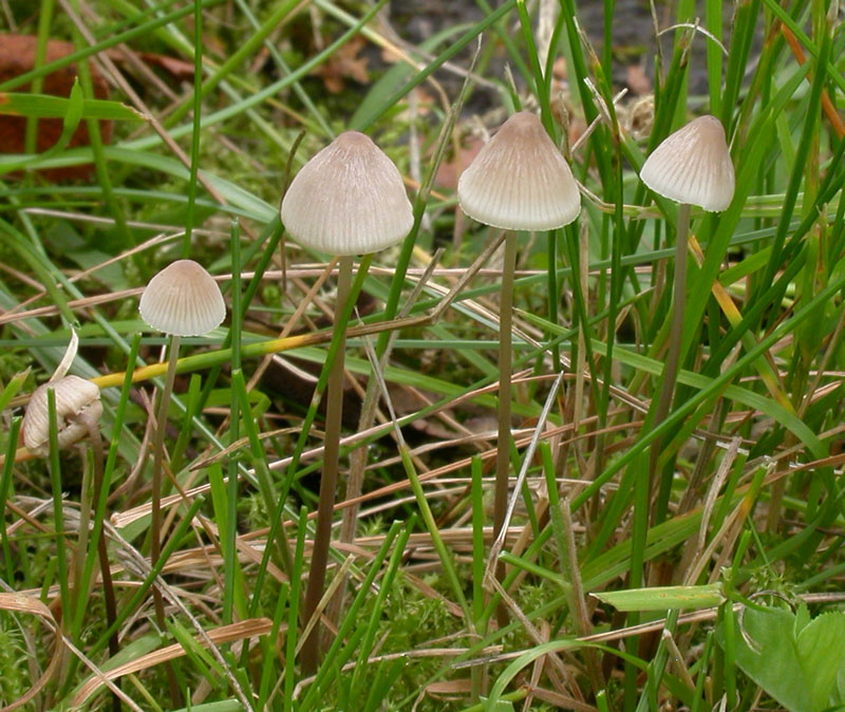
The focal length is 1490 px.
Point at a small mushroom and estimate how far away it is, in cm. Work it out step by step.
Pixel: (343, 228)
Endpoints: (310, 668), (352, 131)
Size in the image = sqrt((352 - 310)^2 + (668 - 131)^2) = 539 px
Actual size ≈ 7.6 cm
Depth = focal length * actual size / size in the image = 1490 * 7.6 / 539 = 21.0 cm
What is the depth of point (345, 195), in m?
0.209
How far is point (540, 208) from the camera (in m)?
0.211
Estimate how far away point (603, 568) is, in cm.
24.6
